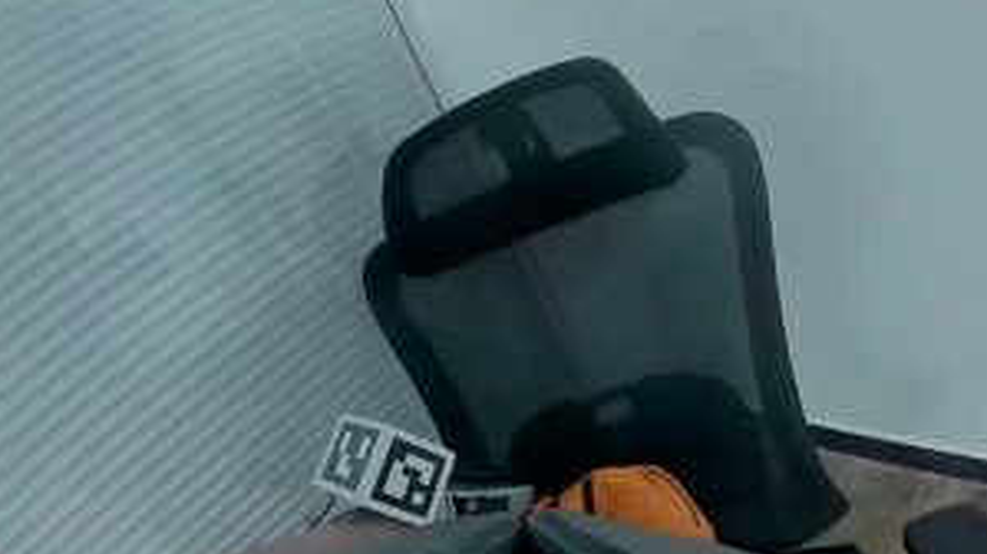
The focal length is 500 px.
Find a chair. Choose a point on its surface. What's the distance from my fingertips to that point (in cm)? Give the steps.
Where the fingertips would meet: at (507, 498), depth ≈ 10.7 cm
Chair: at (569, 258), depth ≈ 60.7 cm
Ahead = object depth − fingertip depth = 60.7 − 10.7 = 50.0 cm
Right of the fingertips ≈ 4.6 cm
Down from the fingertips ≈ -5.9 cm
Total distance = √(ahead² + right² + down²) = √(50.0² + 4.6² + (-5.9)²) = 50.6 cm
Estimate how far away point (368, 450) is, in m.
0.362
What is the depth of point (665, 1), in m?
0.640
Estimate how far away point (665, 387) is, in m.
0.574
